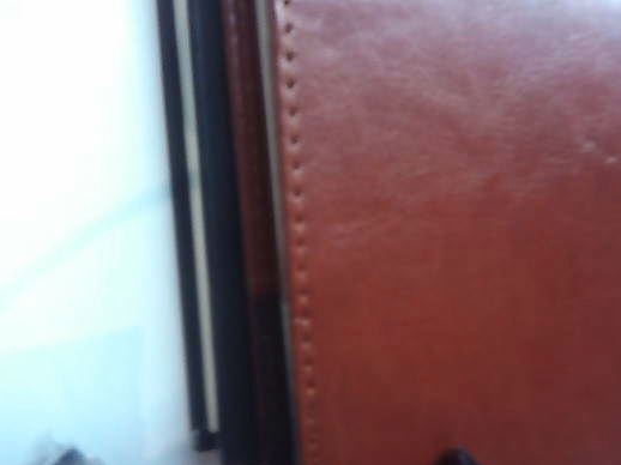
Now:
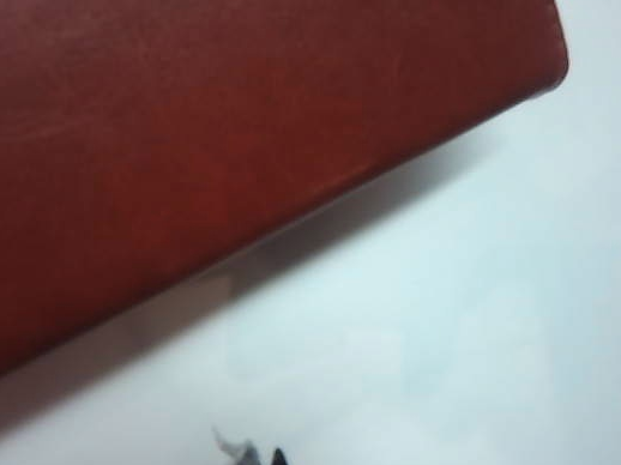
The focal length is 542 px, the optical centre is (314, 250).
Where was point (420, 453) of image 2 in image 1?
out of view
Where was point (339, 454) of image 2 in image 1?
out of view
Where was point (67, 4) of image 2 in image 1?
out of view
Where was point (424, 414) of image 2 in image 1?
out of view
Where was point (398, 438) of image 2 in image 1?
out of view
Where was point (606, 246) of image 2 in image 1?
out of view
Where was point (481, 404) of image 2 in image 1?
out of view
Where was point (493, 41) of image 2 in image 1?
out of view
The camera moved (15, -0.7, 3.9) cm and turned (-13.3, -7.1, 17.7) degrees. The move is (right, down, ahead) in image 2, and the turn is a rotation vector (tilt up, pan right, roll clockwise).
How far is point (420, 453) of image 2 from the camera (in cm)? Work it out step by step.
Match in image 1: out of view, so can't triangulate
Estimated depth ≈ 17.7 cm
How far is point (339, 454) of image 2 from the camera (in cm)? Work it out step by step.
Match in image 1: out of view, so can't triangulate
Estimated depth ≈ 16.4 cm
